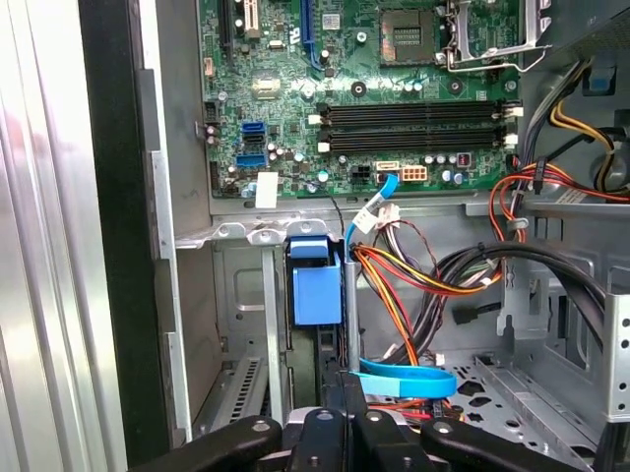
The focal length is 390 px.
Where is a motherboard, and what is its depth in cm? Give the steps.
Position in the image: (333, 95)
Opposite edges: (203, 98), (517, 98)
Span in the image = 517 - 203 = 314 px
Actual span ≈ 24.3 cm
Depth = focal length · actual span / span in the image = 390 · 24.3 / 314 = 30.2 cm
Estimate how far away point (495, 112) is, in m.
0.296
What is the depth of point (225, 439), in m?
0.096
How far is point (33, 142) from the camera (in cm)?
32.3
